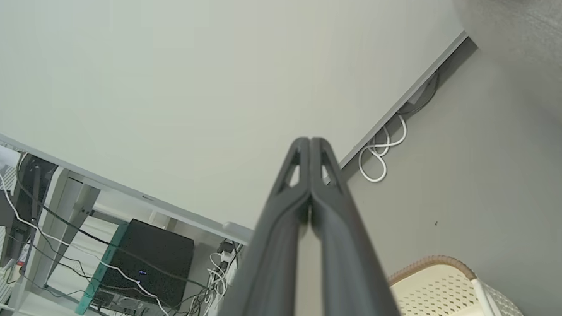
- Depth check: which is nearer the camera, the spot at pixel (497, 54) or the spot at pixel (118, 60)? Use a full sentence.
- Between the spot at pixel (497, 54) and the spot at pixel (118, 60), the one closer to the camera is the spot at pixel (497, 54).
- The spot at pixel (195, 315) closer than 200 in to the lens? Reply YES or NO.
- YES.
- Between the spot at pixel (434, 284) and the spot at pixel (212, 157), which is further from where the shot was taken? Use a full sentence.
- In this photo, of the spot at pixel (212, 157) and the spot at pixel (434, 284), the more distant one is the spot at pixel (212, 157).
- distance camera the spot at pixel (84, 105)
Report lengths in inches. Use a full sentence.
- From the lens, the spot at pixel (84, 105) is about 30.7 in away.
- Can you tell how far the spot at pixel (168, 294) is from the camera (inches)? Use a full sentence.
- Along the camera's viewing axis, the spot at pixel (168, 294) is 77.0 in out.
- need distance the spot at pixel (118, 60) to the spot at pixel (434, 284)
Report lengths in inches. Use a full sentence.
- Between the spot at pixel (118, 60) and the spot at pixel (434, 284), the distance is 30.2 in.
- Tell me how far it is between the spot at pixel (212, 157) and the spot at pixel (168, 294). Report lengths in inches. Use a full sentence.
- The Euclidean distance from the spot at pixel (212, 157) to the spot at pixel (168, 294) measures 56.2 in.
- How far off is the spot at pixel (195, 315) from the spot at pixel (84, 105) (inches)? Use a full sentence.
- The 3D distance between the spot at pixel (84, 105) and the spot at pixel (195, 315) comes to 49.4 in.
